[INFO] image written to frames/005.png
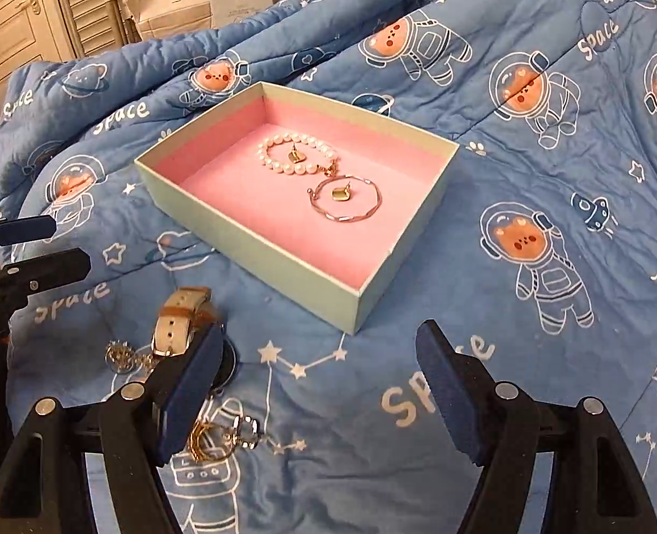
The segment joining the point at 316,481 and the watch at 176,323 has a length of 0.103 metres.
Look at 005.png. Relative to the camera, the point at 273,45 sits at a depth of 0.291 metres.
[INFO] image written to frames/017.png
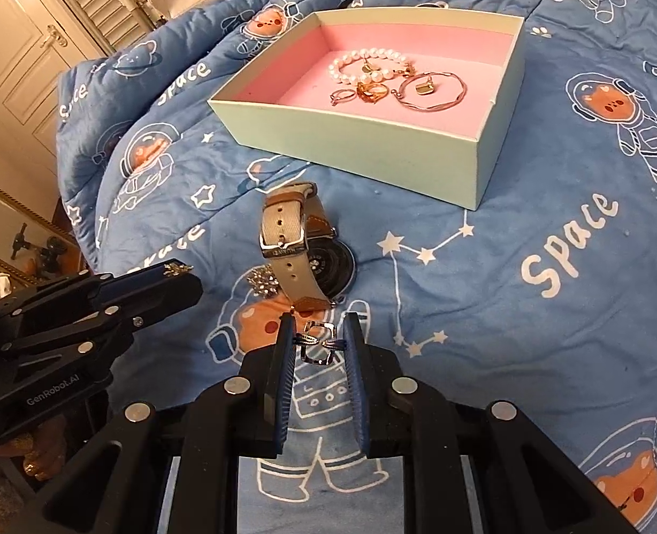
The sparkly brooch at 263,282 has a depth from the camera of 0.177 metres.
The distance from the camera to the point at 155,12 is 0.831 metres.
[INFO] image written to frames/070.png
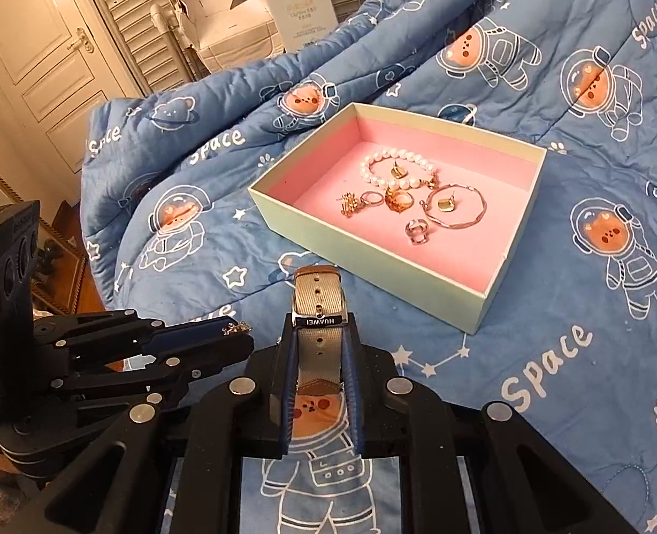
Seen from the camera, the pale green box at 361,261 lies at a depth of 0.218 metres.
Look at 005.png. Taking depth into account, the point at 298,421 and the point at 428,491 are 0.079 metres apart.
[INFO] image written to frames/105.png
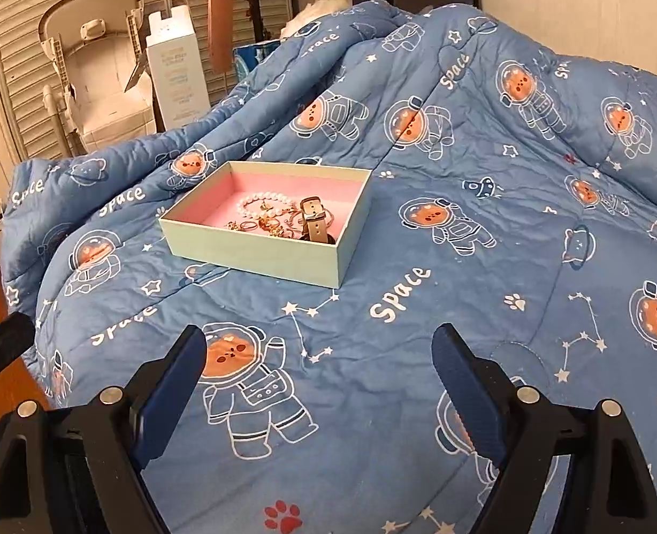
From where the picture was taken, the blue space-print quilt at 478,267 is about 0.294 metres away.
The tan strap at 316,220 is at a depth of 0.295 metres.
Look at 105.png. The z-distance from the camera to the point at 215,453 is 0.175 metres.
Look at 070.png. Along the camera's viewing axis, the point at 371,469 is 0.160 metres out.
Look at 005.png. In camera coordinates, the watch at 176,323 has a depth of 0.136 metres.
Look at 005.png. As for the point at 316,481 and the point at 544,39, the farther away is the point at 544,39.
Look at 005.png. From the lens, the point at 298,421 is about 0.160 metres away.
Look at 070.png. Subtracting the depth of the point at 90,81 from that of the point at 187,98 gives -1.063 metres.
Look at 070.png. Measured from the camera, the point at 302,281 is 0.119 metres away.
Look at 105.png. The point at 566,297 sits 0.252 metres from the camera.
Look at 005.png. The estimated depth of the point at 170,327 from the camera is 0.134 metres.
